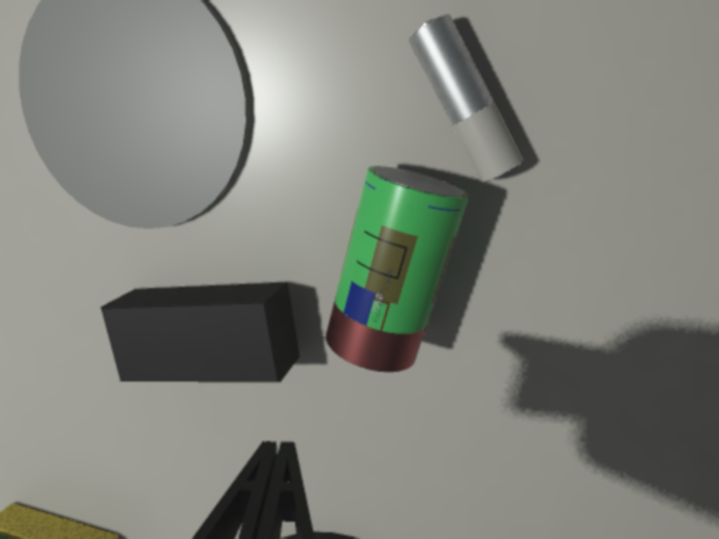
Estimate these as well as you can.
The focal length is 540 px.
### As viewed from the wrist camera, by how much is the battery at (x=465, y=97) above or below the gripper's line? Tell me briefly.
Shift 64 mm up to line up.

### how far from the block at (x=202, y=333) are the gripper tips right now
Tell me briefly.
My estimate: 89 mm.

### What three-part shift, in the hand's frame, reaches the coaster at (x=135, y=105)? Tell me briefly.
Shift 66 mm to the left, 56 mm up and 113 mm forward.

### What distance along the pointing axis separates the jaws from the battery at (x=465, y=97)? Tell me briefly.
The battery at (x=465, y=97): 78 mm.

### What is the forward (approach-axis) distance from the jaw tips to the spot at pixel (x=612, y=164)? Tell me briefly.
Something like 78 mm.

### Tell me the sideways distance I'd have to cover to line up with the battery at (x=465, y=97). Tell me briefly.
Something like 49 mm to the right.

